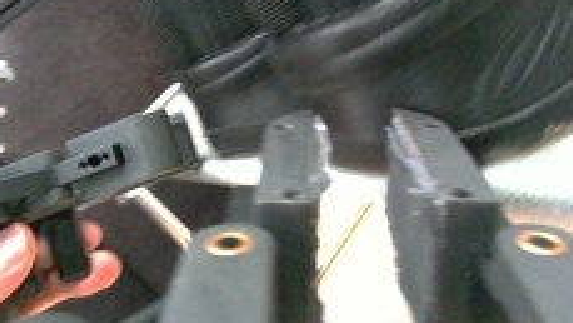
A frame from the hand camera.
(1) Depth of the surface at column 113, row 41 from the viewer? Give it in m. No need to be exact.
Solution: 1.22 meters.
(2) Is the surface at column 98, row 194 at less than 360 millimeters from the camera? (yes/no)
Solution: Yes.
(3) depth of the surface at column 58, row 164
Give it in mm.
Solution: 208 millimeters.
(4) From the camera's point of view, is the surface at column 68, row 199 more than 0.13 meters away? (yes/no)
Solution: Yes.
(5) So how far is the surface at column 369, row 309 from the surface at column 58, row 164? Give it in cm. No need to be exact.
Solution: 26 centimeters.
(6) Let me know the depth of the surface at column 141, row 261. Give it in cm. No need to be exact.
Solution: 135 centimeters.
